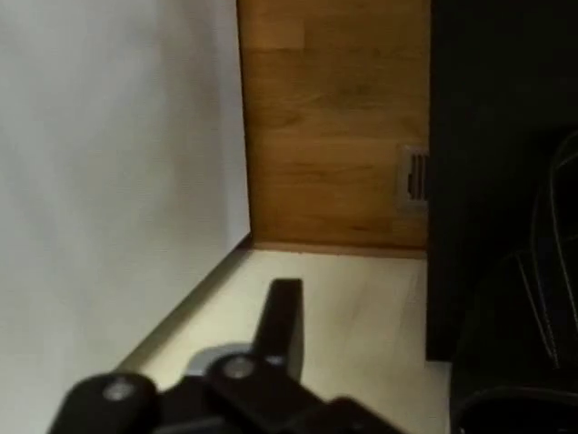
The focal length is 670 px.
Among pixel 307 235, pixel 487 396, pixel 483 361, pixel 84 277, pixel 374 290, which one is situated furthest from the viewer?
pixel 307 235

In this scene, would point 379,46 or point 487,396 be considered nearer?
point 487,396

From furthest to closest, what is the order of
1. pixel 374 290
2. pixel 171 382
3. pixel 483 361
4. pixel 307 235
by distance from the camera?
1. pixel 307 235
2. pixel 374 290
3. pixel 171 382
4. pixel 483 361

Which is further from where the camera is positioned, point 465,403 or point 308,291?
point 308,291

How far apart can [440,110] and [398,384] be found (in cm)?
40.2

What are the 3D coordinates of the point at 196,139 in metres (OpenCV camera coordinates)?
(-0.153, -0.130, 1.146)

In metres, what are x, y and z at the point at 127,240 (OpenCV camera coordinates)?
(-0.220, 0.033, 0.943)

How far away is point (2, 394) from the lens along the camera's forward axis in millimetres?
716

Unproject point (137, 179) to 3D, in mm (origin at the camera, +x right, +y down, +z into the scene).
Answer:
(-210, -52, 962)

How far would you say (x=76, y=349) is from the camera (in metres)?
0.841

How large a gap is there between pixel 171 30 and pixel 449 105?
462mm

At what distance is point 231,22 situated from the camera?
1272 millimetres

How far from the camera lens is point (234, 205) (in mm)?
1348

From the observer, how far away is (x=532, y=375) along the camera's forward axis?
0.596m

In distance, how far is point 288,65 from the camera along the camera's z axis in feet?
4.306

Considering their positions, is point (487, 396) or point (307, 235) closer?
point (487, 396)

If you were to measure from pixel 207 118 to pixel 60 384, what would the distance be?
1.766 ft

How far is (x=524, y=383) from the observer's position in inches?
23.04

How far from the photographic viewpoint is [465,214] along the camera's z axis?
33.21 inches

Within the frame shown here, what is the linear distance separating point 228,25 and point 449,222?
63.2 centimetres

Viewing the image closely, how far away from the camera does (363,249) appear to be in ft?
4.577

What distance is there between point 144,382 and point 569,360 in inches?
21.80

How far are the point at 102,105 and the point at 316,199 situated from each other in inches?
24.10
